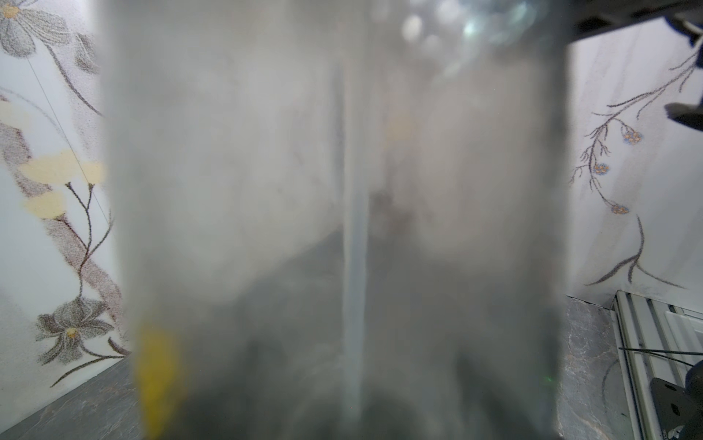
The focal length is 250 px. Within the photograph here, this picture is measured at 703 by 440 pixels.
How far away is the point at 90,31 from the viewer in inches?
14.58

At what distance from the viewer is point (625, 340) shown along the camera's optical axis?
1.441 ft

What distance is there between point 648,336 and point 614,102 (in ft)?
1.33

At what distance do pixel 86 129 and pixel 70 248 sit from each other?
180 mm

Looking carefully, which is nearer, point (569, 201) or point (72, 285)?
point (72, 285)

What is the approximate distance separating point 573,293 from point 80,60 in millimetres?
1031

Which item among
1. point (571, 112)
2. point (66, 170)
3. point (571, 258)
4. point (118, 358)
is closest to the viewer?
point (66, 170)

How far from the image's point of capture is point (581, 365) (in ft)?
1.32

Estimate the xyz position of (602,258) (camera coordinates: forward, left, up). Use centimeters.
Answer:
(53.6, -53.6, -8.4)

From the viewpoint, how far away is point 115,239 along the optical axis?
17.08 inches

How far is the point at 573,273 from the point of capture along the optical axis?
0.57m

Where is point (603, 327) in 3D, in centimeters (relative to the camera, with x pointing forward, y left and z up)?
(46.8, -47.0, -19.7)

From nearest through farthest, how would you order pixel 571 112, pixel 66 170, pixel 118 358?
pixel 66 170
pixel 118 358
pixel 571 112

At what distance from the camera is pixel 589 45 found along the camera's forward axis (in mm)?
459

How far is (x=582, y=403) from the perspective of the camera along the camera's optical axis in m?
0.35

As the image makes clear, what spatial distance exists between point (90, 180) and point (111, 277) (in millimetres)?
163

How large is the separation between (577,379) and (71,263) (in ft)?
2.71

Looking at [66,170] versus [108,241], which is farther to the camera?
[108,241]

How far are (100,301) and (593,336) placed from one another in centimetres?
89.2

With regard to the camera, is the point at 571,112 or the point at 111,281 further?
the point at 571,112

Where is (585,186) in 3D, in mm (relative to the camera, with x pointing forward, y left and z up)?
(518, -481, 62)

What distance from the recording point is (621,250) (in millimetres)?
516

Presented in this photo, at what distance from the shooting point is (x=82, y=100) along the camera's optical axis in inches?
14.81
